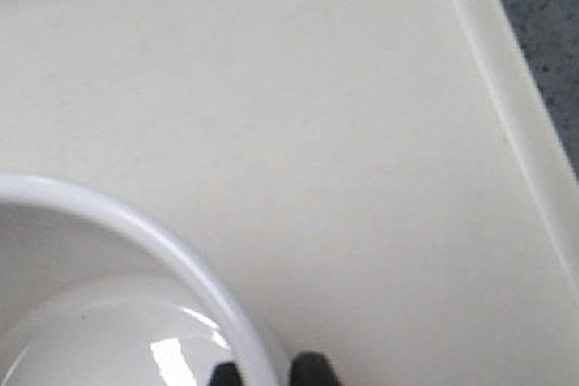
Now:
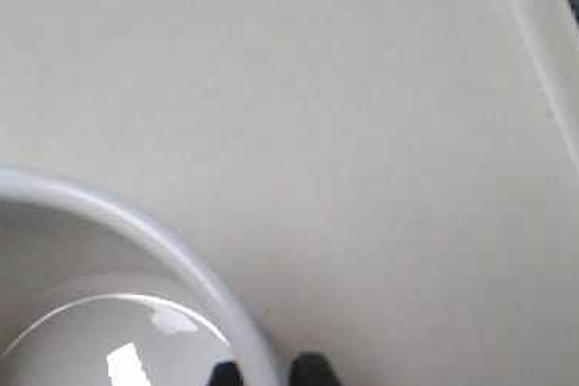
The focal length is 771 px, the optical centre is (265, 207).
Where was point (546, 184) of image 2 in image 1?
[505, 199]
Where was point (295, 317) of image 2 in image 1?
[295, 320]
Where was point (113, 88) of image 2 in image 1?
[127, 120]
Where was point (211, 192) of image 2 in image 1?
[217, 211]
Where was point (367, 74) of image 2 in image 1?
[350, 106]
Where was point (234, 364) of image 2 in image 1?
on the gripper
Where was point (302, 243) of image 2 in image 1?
[298, 255]
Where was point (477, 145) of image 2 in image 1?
[446, 166]
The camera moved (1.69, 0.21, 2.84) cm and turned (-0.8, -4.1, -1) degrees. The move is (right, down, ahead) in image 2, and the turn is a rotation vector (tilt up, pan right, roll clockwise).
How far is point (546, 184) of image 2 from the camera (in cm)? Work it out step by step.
Match in image 1: (505, 199)
Lens distortion: small
With the camera's turn undone = (505, 199) rotated by (0.8, 4.1, 1) degrees = (567, 193)
Parallax in x = 567 − 546 = 21 px
Pixels from centre = 567 − 265 = 302 px
Depth = (focal length × move right − pixels from centre × move ahead) / parallax = (771 × 1.69 − 302 × 2.84) / 21 = (1302.99 − 857.68) / 21 = 445.31 / 21 = 21.2 cm
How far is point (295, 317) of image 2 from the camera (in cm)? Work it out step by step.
Match in image 1: (295, 320)
Lens distortion: small
With the camera's turn undone = (295, 320) rotated by (0.8, 4.1, 1) degrees = (348, 311)
Parallax in x = 348 − 295 = 53 px
Pixels from centre = 348 − 265 = 83 px
Depth = (focal length × move right − pixels from centre × move ahead) / parallax = (771 × 1.69 − 83 × 2.84) / 53 = (1302.99 − 235.72) / 53 = 1067.27 / 53 = 20.1 cm
